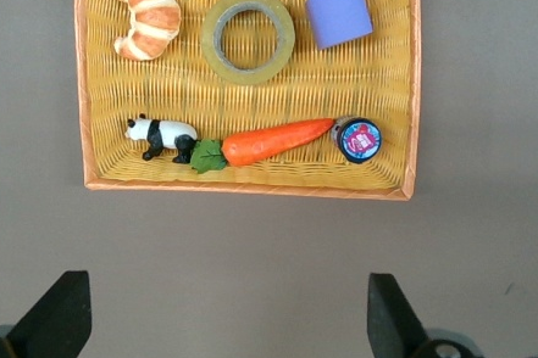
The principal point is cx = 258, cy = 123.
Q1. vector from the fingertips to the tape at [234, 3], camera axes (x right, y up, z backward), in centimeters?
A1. -1.8, 20.3, -38.9

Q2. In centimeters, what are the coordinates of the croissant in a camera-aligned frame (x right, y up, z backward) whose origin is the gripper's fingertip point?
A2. -11.1, 19.0, -39.2

